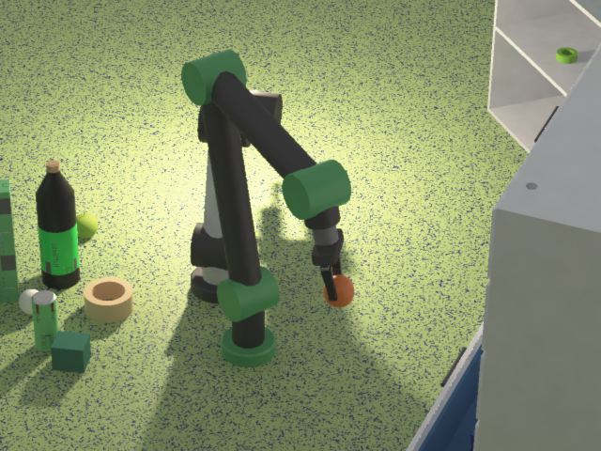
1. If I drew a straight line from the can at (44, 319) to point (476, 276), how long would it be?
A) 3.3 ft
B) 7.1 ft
A
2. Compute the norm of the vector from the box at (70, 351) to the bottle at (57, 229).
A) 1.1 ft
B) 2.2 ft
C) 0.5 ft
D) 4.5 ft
A
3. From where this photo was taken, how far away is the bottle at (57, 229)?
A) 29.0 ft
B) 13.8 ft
B
